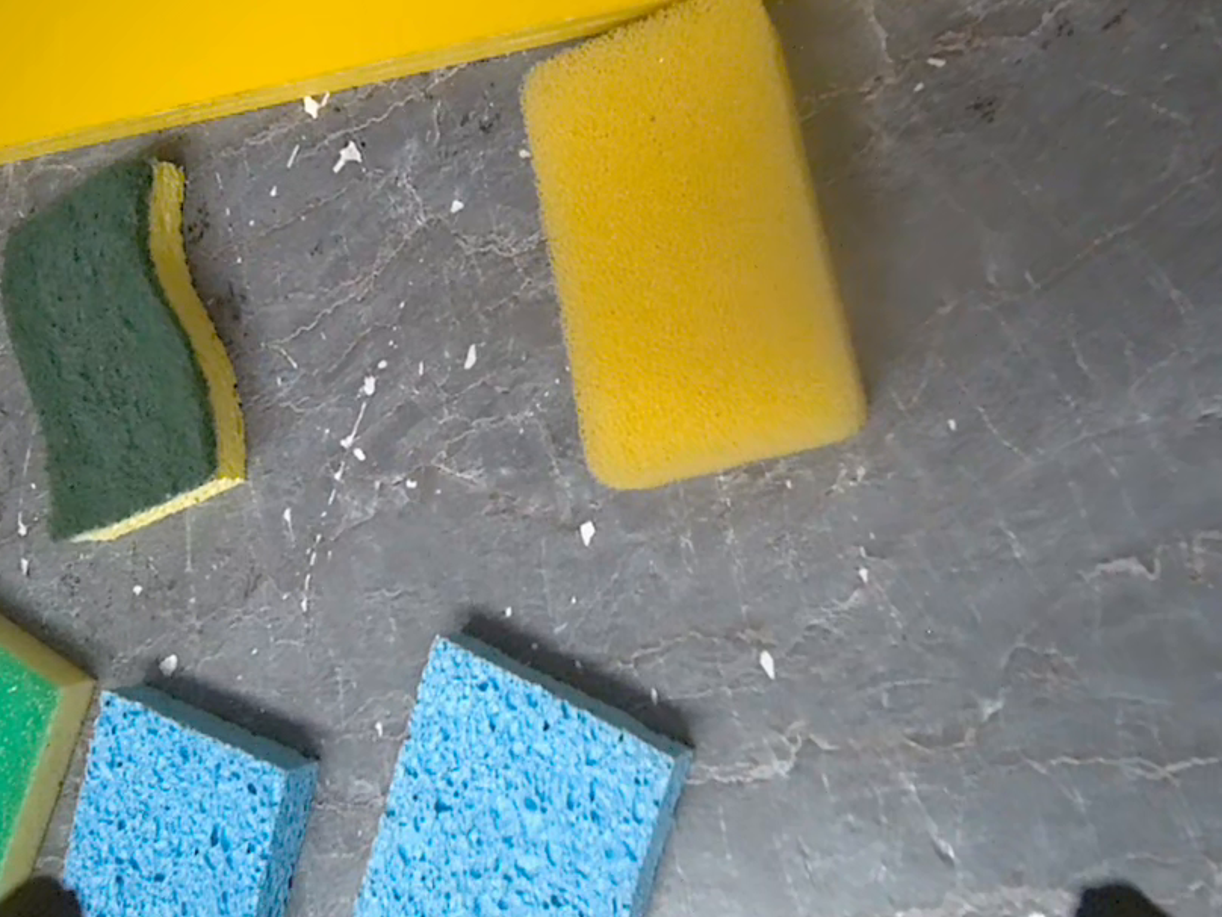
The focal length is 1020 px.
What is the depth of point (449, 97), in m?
0.324
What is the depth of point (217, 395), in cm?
32.9
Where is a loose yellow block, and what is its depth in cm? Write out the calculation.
Pixel: (687, 241)
Edges: (629, 24), (735, 466)
Span in the image = √((735 − 629)² + (466 − 24)²) = 455 px
Actual span ≈ 11.3 cm
Distance = focal length × actual span / span in the image = 1020 × 11.3 / 455 = 25.3 cm
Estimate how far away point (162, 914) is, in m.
0.307
